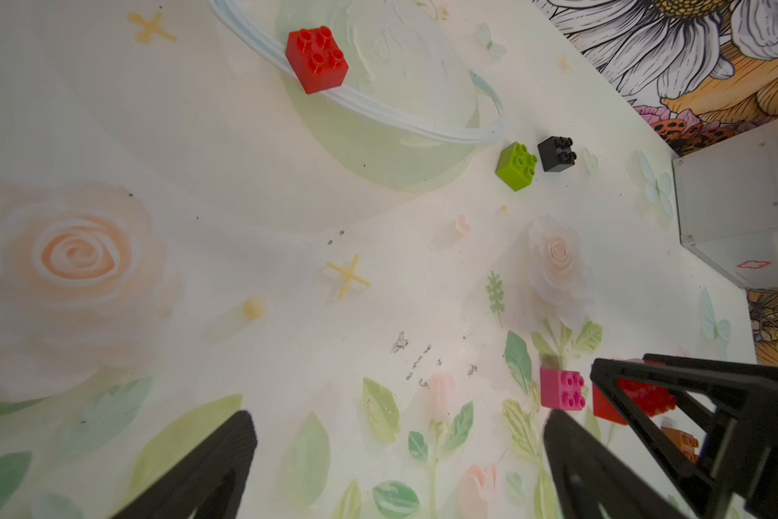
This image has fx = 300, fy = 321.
- Is there more horizontal room between the magenta-pink brick @ x=561, y=385 and the left edge of the photo than between it and the right edge?
- yes
- Would the lime-green brick @ x=517, y=164 survive a crop that discards everything to the right of the gripper?
- no
- Starting from the middle of the photo, should the arm slide right or left to touch the magenta-pink brick @ x=561, y=385?
- right
- With x growing to the right, is centre_x minus the lime-green brick @ x=517, y=164's x less than zero?
- yes
